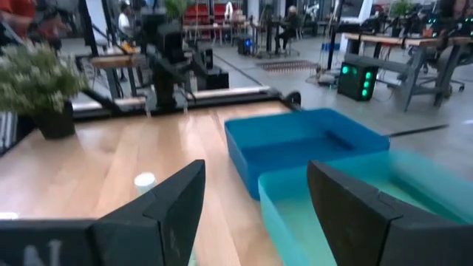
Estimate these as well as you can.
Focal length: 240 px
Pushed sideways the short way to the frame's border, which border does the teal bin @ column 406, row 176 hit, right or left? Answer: right
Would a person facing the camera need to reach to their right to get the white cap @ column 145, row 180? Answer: yes
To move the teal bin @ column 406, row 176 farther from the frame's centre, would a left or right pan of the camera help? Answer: left
